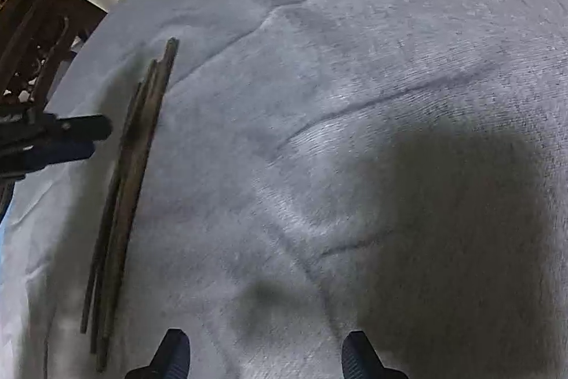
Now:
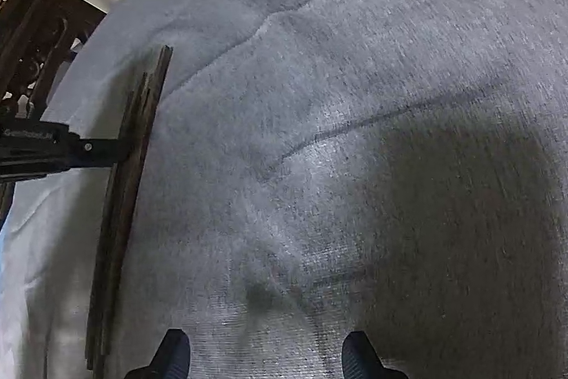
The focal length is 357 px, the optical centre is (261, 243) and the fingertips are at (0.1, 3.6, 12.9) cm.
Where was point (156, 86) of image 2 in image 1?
[163, 77]
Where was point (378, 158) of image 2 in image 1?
[380, 136]
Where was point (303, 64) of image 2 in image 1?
[309, 53]
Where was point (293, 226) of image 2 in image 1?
[300, 201]
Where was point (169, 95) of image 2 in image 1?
[176, 85]
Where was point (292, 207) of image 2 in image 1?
[299, 183]
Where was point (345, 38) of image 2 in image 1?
[348, 28]
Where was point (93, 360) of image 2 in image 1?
[96, 344]
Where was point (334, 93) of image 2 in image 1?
[338, 78]
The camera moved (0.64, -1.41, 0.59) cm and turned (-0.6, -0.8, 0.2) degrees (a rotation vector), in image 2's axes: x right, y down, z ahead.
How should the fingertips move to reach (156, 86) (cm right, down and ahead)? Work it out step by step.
In image 1: (163, 77)
Lens distortion: too large to triangulate
Depth by eye ≈ 27.2 cm
Right of the camera ≈ -8.9 cm
Down from the camera ≈ -13.2 cm
Offset = (right, down, depth) - fingertips = (-8.9, -13.2, 27.2) - (0.1, 3.6, 12.9) = (-9.0, -16.8, 14.3) cm
If I closed now, would that point be between the fingertips? no
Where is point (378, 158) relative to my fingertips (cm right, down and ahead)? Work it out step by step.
In image 1: (380, 136)
Lens distortion: too large to triangulate
Depth by eye ≈ 14.5 cm
Right of the camera ≈ 5.0 cm
Down from the camera ≈ -3.7 cm
Offset = (right, down, depth) - fingertips = (5.0, -3.7, 14.5) - (0.1, 3.6, 12.9) = (4.9, -7.3, 1.6) cm
If I closed now, would that point be between the fingertips? no
